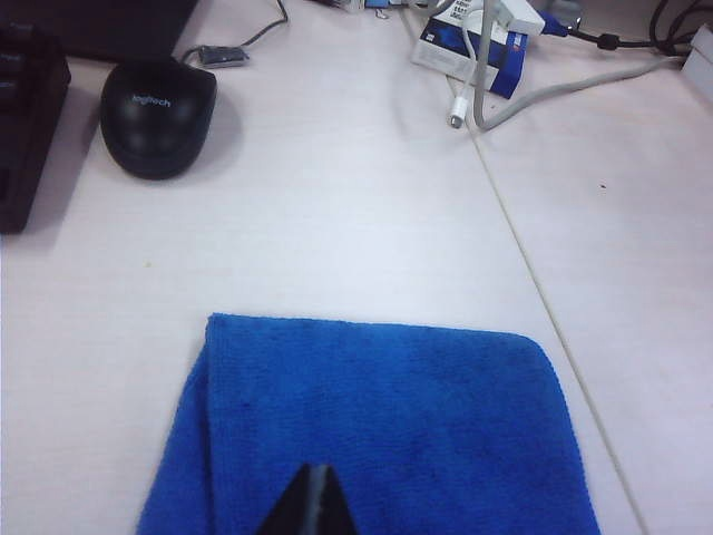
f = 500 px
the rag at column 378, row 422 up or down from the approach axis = down
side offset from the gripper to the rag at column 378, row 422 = 13 mm to the right
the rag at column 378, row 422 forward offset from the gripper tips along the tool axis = 88 mm
